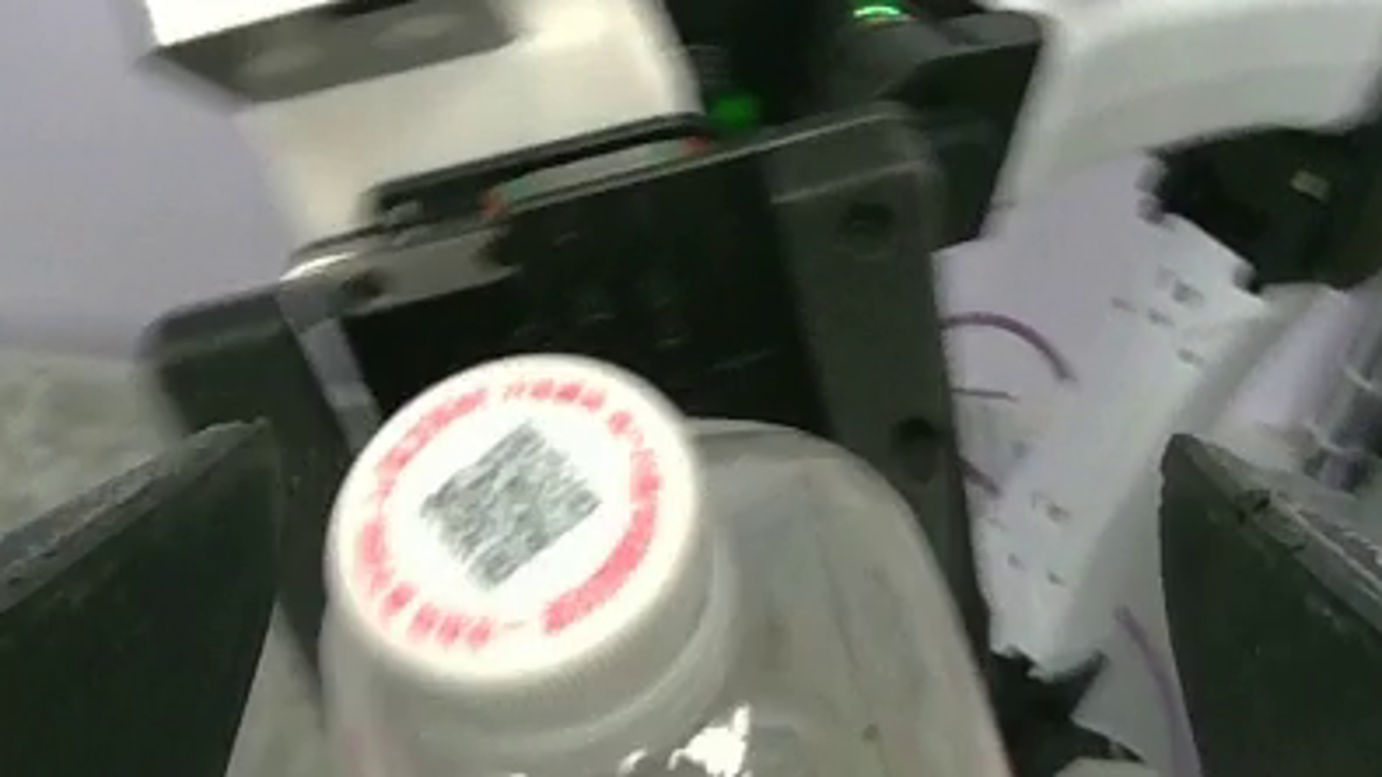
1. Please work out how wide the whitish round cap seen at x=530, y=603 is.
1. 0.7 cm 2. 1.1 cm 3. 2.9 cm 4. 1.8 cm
3
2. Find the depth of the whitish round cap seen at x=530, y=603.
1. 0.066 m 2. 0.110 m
2
